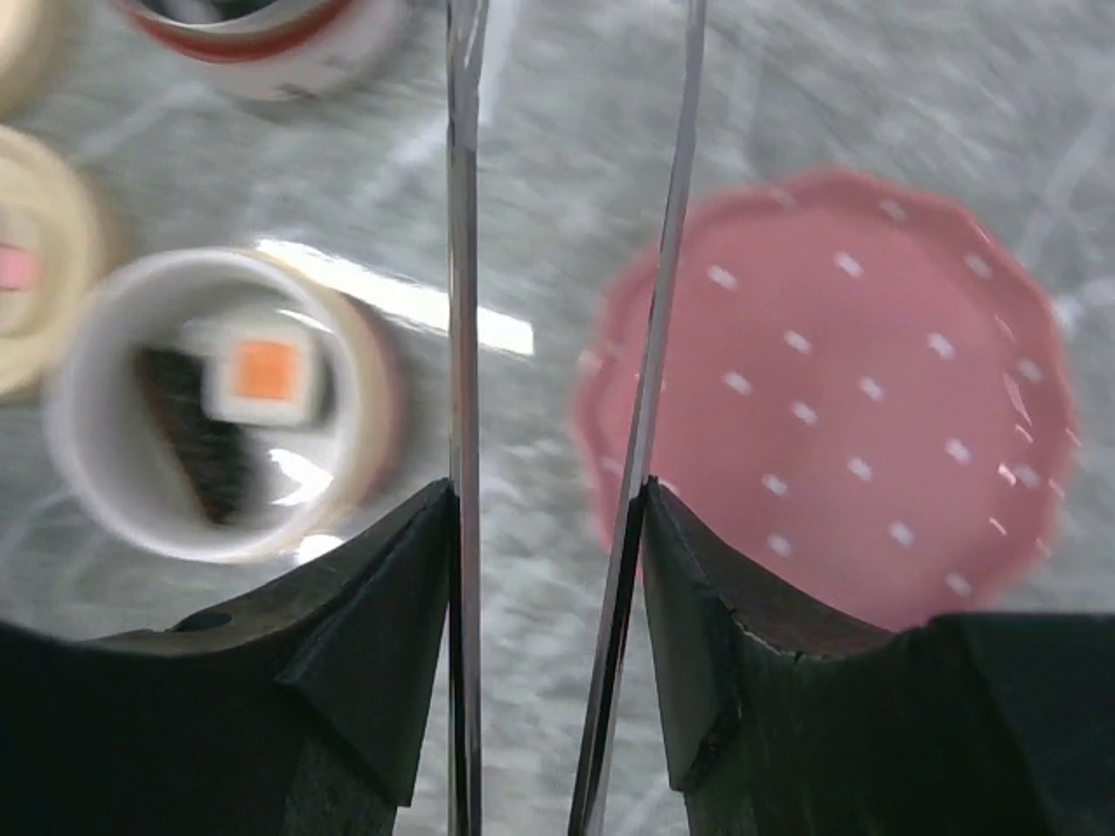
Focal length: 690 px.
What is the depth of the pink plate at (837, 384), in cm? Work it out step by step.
Physical size ≈ 16.0 cm
Opposite edges: (667, 366), (1076, 434)
Apparent size = √((1076 − 667)² + (434 − 366)²) = 415 px
Depth = focal length × physical size / apparent size = 690 × 16.0 / 415 = 26.6 cm
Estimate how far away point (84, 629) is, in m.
0.296
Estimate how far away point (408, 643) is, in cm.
10.8
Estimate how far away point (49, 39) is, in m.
0.290
